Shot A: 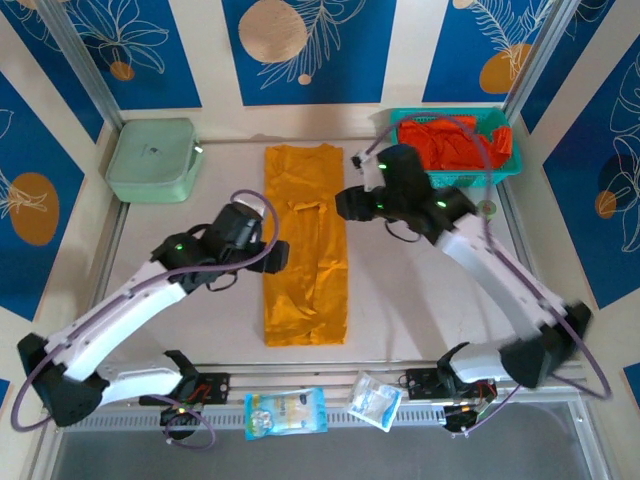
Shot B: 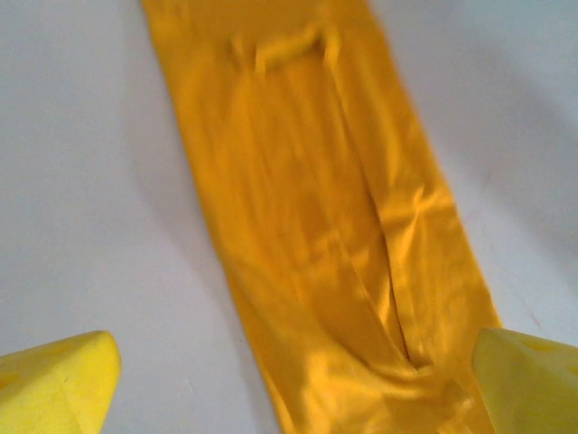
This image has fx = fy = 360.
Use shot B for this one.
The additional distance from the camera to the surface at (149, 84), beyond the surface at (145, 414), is 2.8 inches.
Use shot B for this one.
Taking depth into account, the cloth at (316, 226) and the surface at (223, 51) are 7.8 inches apart.
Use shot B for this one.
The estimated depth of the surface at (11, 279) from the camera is 11.6 inches.
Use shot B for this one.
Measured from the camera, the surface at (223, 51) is 13.9 inches away.
